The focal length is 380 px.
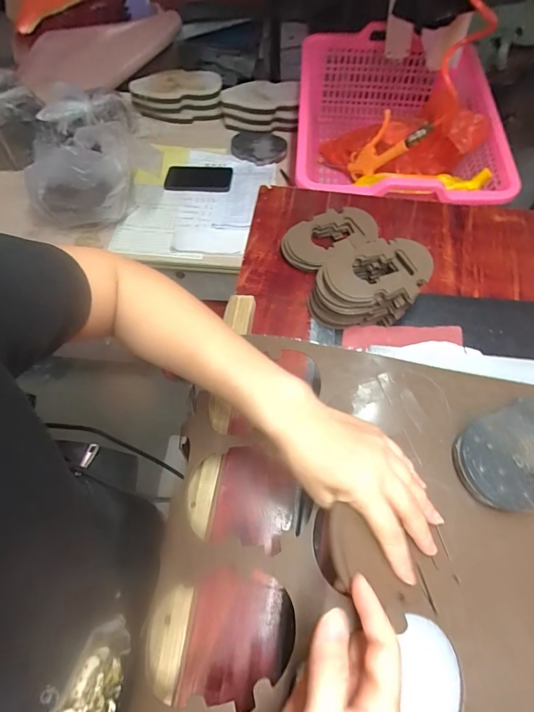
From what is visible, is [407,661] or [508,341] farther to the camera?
[508,341]

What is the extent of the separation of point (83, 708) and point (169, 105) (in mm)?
1106

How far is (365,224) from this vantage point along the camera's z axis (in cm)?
52.5

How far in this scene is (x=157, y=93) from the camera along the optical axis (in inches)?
36.63

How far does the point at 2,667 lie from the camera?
162mm

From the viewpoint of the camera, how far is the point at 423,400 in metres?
0.373

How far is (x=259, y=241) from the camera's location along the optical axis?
55.0 centimetres

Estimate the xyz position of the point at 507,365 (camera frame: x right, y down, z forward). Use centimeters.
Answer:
(24.4, 0.9, 38.7)

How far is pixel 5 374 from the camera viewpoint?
201 mm

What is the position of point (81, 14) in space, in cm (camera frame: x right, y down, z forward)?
(-94.6, -173.7, 193.7)

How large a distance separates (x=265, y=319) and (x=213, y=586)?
0.301 m

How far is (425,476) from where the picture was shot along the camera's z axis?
1.110 feet

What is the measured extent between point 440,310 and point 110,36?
1.641 metres

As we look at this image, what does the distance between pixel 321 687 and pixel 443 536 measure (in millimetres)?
158

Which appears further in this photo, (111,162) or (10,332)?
(111,162)

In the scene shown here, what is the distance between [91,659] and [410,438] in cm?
28.8

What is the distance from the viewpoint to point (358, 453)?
0.918ft

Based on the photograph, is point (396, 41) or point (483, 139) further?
point (396, 41)

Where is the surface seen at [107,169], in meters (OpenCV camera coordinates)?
(-0.279, -0.327, 0.668)

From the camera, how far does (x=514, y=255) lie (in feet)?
1.737

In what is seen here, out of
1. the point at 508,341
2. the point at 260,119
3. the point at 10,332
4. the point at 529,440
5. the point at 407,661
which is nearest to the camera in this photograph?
the point at 10,332

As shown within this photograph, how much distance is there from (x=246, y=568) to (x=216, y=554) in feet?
0.091

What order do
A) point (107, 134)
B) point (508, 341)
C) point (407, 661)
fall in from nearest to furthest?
point (407, 661), point (508, 341), point (107, 134)
